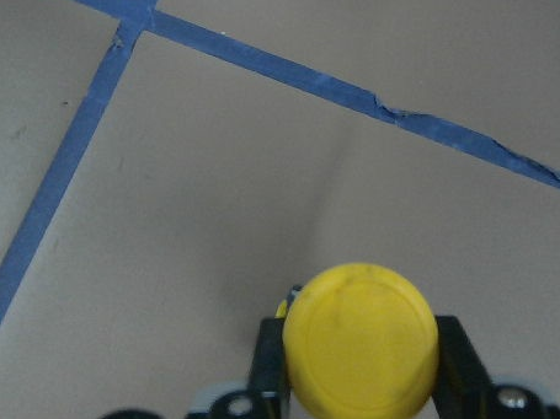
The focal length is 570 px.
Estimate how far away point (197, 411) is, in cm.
11.6
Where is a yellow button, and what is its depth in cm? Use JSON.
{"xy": [358, 326], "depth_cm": 14.4}
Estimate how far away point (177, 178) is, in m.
0.225
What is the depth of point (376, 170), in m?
0.228
